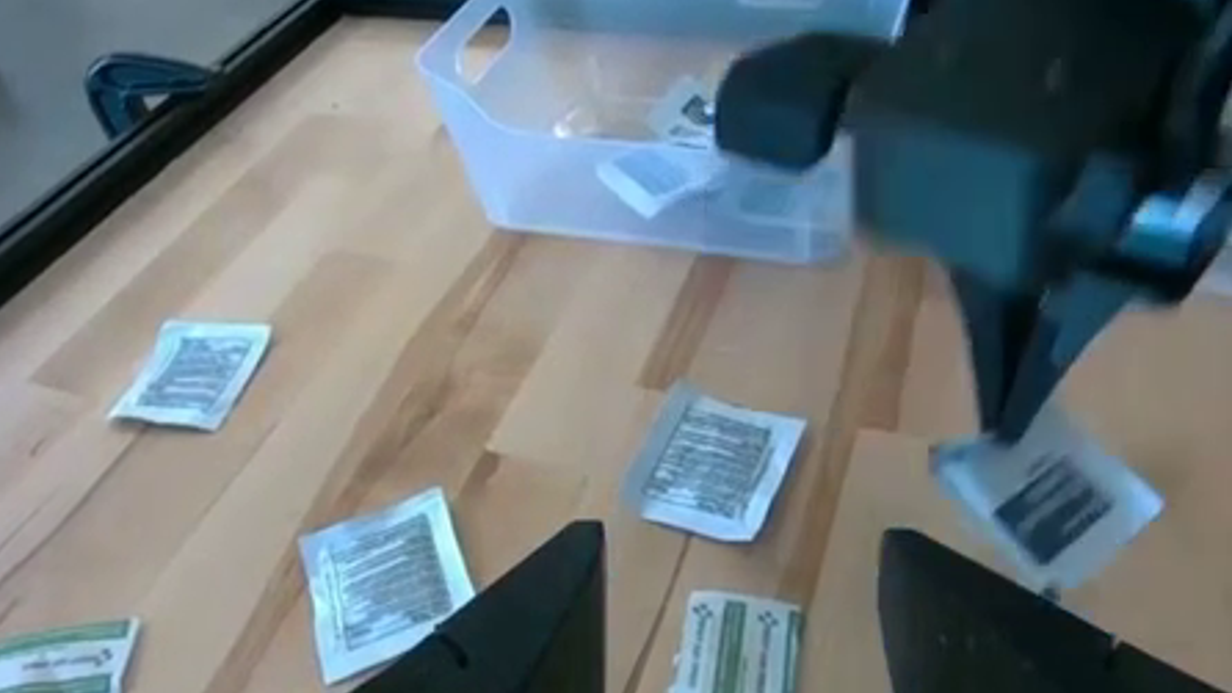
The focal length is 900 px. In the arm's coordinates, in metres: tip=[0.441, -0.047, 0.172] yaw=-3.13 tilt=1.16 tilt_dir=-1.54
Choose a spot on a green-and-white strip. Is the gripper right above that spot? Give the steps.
Green-and-white strip: at (29, 680)
Where the gripper would land: below the image
Offset right in the image ≈ -0.224 m
Offset up in the image ≈ 0.080 m
Image right, in the arm's axes = (cos(yaw), sin(yaw)) = (cos(-3.13), sin(-3.13)) = (-1.000, -0.012)
Image up, in the arm's axes = (-sin(yaw), cos(yaw)) = (0.012, -1.000)
Move = offset right · image right + offset up · image up = -0.224 · (-1.000, -0.012) + 0.080 · (0.012, -1.000) = (0.225, -0.077) m
Goal = tip + move = (0.441, -0.047) + (0.225, -0.077) = (0.666, -0.124) m
Length of the move = √(0.225² + (-0.077)²) = 0.238 m
Lined up (within 0.02 m)? 0.238 ≥ 0.02, so no
